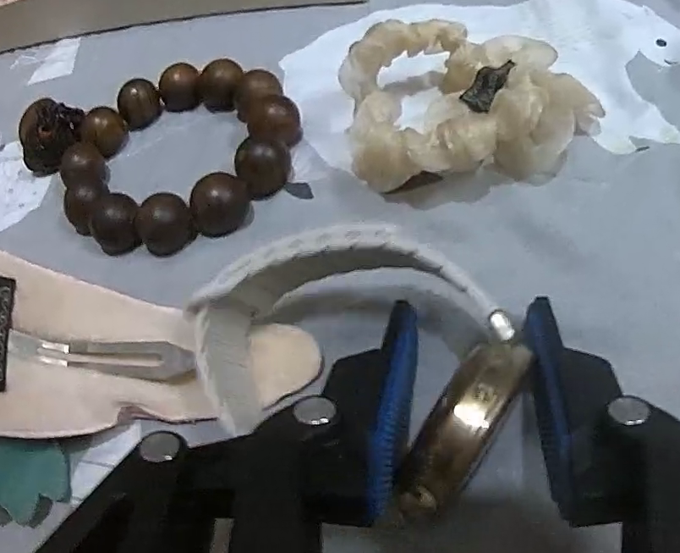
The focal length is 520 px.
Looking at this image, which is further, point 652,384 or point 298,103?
point 298,103

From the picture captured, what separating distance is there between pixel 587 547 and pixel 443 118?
0.137m

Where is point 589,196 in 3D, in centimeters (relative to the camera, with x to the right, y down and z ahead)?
(7.5, -2.3, 14.5)

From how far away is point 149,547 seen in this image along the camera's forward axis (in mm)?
58

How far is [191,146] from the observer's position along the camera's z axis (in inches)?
7.47

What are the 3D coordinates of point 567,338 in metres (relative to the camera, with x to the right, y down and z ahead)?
(0.057, 0.017, 0.124)

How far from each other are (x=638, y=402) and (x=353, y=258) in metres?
0.072

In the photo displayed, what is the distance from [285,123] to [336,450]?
12.4cm

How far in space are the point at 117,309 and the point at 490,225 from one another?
0.111 m

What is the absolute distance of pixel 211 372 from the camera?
0.124m

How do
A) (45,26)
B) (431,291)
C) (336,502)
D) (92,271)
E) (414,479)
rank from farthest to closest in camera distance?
(45,26), (92,271), (431,291), (414,479), (336,502)

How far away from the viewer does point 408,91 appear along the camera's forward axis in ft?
0.606

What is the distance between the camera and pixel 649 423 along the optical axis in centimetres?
6.7

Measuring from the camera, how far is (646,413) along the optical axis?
6.9 centimetres

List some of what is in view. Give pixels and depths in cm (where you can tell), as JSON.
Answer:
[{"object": "watch", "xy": [467, 409], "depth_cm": 8.9}, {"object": "cream scrunchie", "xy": [467, 102]}, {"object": "white strap", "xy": [331, 265], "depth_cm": 12.7}, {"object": "beige felt clip", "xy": [70, 348], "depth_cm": 13.0}, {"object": "wooden bead bracelet", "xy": [180, 153]}]

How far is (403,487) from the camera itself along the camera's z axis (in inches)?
3.50

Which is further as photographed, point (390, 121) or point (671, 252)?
point (390, 121)

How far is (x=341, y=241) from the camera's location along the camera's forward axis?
4.73 inches
